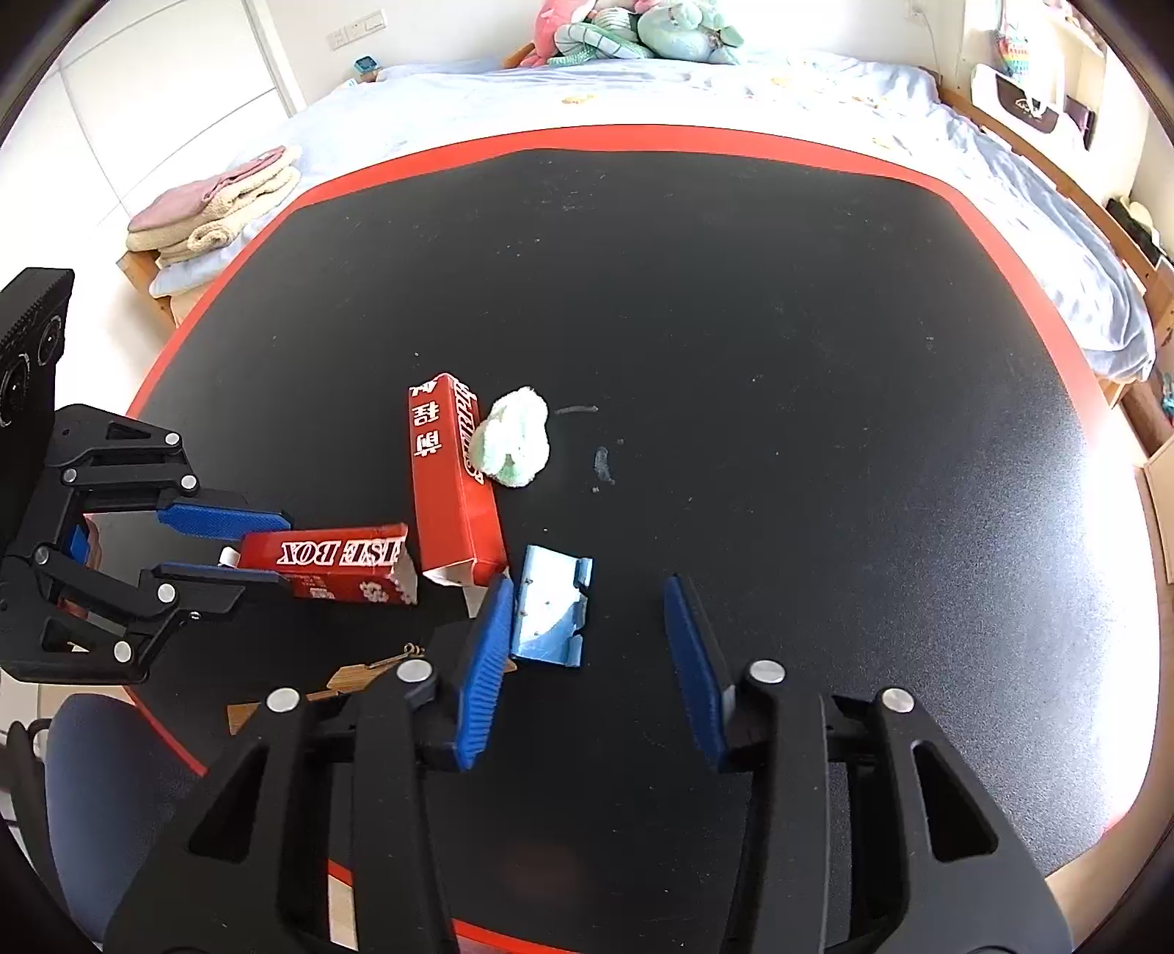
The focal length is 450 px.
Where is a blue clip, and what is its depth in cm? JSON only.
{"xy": [552, 601], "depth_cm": 12.3}
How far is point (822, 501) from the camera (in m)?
0.13
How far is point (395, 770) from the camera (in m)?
0.05
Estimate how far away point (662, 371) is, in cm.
16.7
